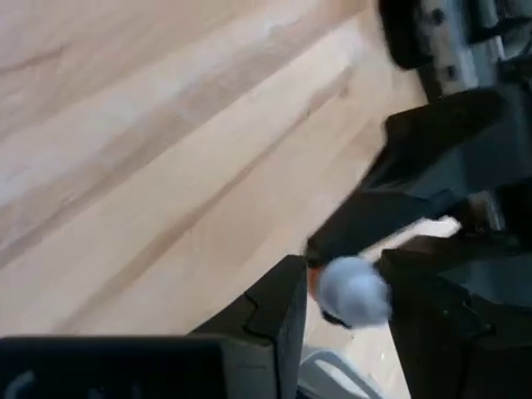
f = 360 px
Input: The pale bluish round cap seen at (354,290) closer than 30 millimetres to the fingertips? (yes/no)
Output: Yes
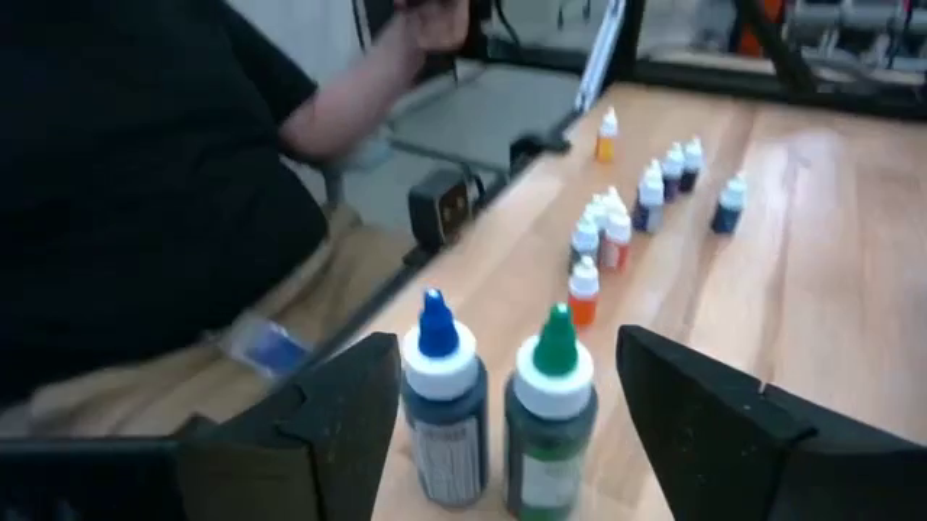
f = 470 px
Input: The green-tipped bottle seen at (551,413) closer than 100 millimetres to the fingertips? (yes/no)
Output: Yes
